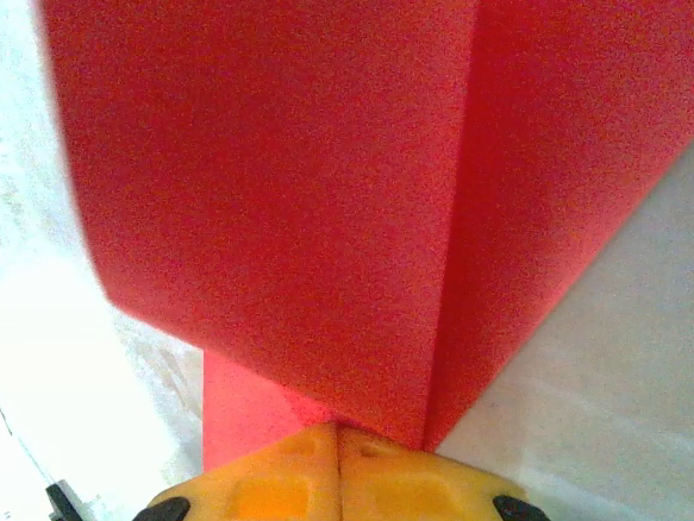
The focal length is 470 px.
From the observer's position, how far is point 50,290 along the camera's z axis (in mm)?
205

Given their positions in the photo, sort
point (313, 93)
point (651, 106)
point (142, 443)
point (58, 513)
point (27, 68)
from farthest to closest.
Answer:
point (58, 513) → point (142, 443) → point (27, 68) → point (313, 93) → point (651, 106)

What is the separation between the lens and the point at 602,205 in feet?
0.14

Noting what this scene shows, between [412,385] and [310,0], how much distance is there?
0.174 feet

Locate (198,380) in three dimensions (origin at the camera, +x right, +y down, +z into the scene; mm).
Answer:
(-40, 32, 123)

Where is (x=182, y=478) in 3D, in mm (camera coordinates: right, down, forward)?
(-60, 80, 168)

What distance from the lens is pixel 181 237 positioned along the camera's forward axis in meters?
0.10

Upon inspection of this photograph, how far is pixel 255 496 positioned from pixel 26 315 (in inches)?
10.32

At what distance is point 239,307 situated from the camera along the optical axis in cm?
9.3

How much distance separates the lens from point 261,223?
0.08 m

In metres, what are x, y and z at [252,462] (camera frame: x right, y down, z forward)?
(-0.015, 0.032, 0.073)

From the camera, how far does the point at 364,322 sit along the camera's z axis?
0.230 ft

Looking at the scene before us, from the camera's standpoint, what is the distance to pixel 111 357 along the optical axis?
0.17 meters

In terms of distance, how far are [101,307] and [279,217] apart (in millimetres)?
115

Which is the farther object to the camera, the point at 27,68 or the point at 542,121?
the point at 27,68

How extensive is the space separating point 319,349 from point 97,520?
0.42 meters

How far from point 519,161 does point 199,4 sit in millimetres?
53

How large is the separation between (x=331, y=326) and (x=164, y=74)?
0.172 feet

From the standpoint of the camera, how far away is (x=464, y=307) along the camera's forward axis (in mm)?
57

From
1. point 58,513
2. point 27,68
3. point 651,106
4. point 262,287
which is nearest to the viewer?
point 651,106

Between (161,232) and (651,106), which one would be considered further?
(161,232)

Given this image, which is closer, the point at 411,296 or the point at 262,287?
the point at 411,296

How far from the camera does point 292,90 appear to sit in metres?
0.06
